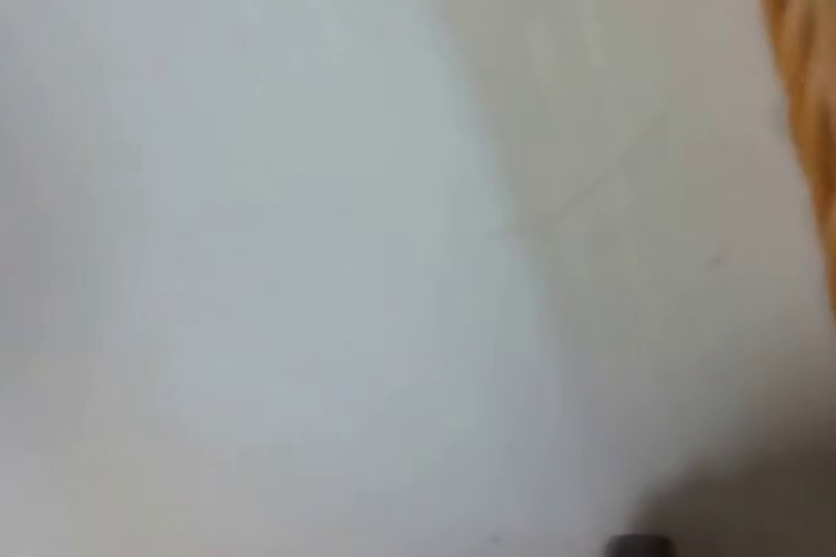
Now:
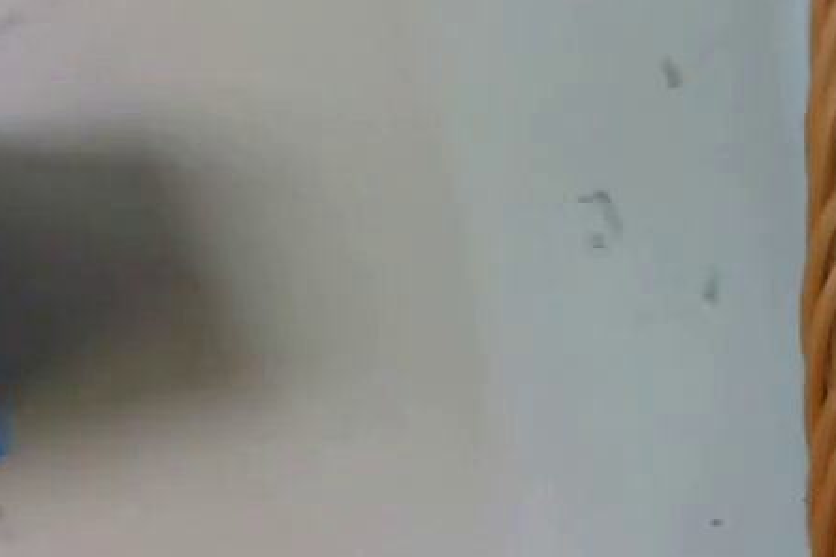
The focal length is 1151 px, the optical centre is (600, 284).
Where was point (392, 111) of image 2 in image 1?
out of view
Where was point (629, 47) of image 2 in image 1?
out of view
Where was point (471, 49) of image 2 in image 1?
out of view
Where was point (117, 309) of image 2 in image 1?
out of view
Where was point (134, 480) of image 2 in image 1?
out of view
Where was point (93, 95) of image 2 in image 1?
out of view
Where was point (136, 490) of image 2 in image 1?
out of view
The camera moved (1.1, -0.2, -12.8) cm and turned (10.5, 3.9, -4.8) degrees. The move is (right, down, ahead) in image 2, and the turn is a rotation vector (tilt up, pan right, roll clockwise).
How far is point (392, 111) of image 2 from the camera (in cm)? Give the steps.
In image 1: out of view, so can't triangulate
Depth by eye: about 25.2 cm
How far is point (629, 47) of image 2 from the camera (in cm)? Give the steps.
In image 1: out of view, so can't triangulate
Depth by eye: about 29.6 cm
